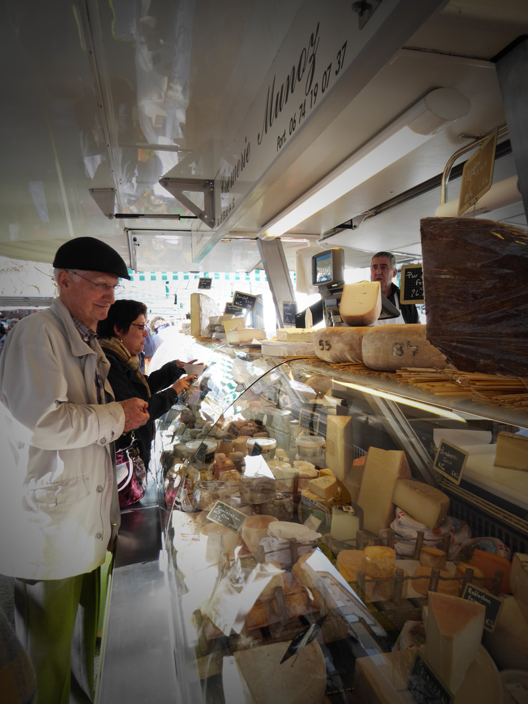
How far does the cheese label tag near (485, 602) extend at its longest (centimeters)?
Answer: 8.8 cm.
